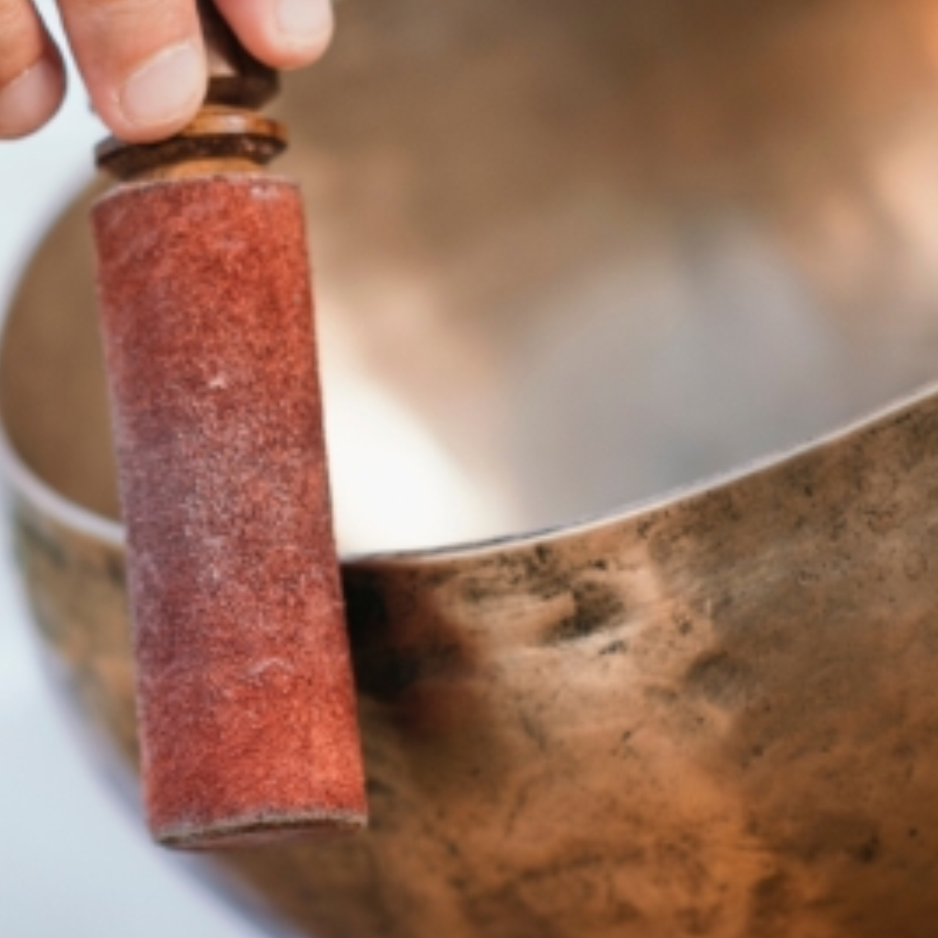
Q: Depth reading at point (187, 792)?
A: 48.9cm.
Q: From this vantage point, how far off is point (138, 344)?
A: 50.3cm.
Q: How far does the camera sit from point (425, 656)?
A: 50.8cm.
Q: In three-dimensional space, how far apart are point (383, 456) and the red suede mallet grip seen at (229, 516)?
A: 24.5cm.
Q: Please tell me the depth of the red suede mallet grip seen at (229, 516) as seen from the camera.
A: 49.6cm.
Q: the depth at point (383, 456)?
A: 73.6cm.
